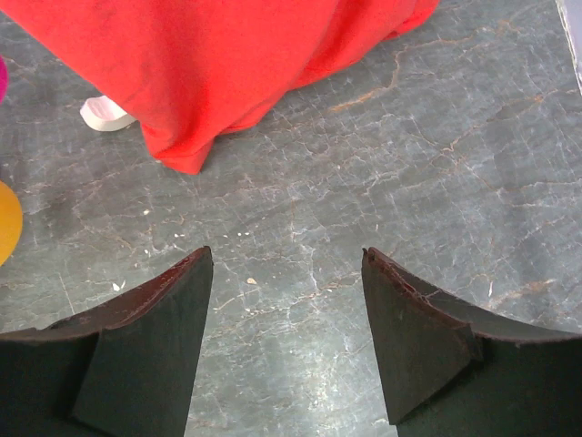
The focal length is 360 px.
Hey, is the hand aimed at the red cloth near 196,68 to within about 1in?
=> Nope.
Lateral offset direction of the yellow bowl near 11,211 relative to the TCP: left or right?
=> left
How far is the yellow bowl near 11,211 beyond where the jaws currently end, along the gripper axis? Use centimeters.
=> 6.6
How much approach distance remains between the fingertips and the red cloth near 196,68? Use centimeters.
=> 14.6
